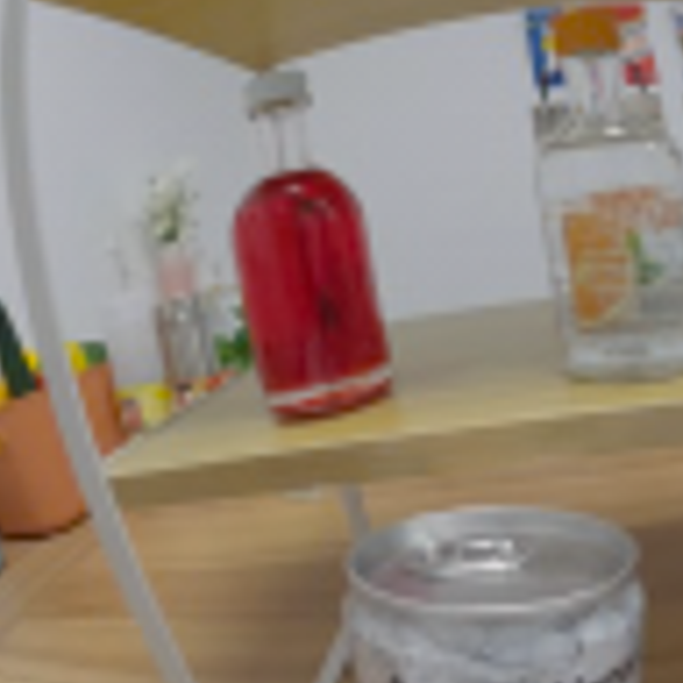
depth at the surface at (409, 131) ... 191cm
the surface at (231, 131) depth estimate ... 194cm
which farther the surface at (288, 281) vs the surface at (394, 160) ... the surface at (394, 160)
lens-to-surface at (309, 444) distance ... 15cm
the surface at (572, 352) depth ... 15cm
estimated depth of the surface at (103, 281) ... 130cm
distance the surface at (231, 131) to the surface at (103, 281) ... 85cm
